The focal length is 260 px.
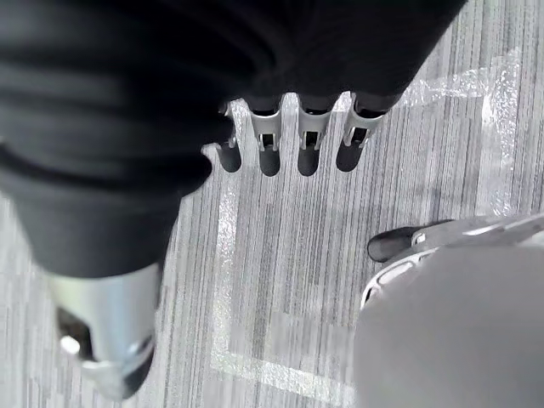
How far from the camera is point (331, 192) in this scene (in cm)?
56.5

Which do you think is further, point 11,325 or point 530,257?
point 11,325

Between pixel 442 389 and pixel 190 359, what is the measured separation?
728 millimetres

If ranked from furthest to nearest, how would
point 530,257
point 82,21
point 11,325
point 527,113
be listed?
point 11,325, point 527,113, point 530,257, point 82,21

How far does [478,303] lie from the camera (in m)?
0.137

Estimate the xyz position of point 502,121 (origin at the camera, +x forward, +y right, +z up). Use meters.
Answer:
(0.467, 0.438, 0.171)

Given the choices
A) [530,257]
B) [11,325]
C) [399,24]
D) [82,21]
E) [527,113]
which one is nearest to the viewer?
[82,21]

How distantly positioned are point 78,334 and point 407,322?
0.557 feet

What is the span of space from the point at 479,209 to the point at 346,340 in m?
0.374

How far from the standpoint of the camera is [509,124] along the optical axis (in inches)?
18.25

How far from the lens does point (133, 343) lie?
0.216 feet

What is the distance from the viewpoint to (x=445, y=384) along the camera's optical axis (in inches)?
4.95

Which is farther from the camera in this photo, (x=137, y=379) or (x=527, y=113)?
(x=527, y=113)

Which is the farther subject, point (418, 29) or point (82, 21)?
point (418, 29)

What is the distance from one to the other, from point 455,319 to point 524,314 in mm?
30

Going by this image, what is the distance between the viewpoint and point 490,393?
111mm

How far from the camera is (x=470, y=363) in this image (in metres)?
0.124

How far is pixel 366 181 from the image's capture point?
541 mm

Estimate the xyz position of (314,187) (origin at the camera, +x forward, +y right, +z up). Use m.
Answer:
(0.576, 0.112, 0.060)

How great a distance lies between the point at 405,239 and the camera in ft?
1.602

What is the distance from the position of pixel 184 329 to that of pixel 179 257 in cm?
20.0

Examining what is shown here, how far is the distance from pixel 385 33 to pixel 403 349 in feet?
0.529

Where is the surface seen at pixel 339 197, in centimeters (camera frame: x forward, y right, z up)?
(55.9, 16.2, 3.6)
